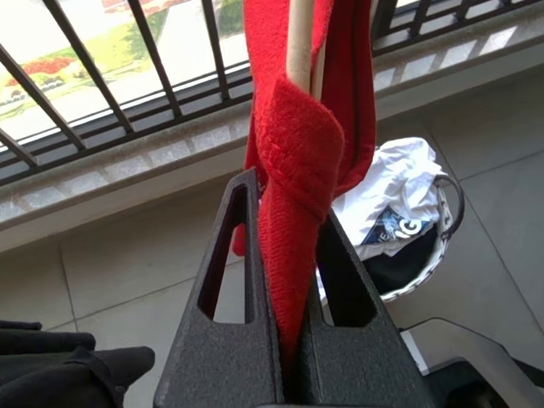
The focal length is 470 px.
I'd like the distance from the camera to pixel (200, 179). Approximately 4.5 feet
Please tell me the depth of pixel (523, 314) as seen from the camera. Approximately 4.4 feet
Is pixel (6, 230) further back in the scene than pixel (389, 269)? Yes or no? Yes
Of the two, pixel (124, 39) and pixel (155, 116), which one is farther back? Pixel (155, 116)
What distance separates pixel (155, 116) from pixel (6, 230)? Approximately 1.8 feet
From pixel (200, 179), how far is pixel (124, 39)? Approximately 1.6 feet
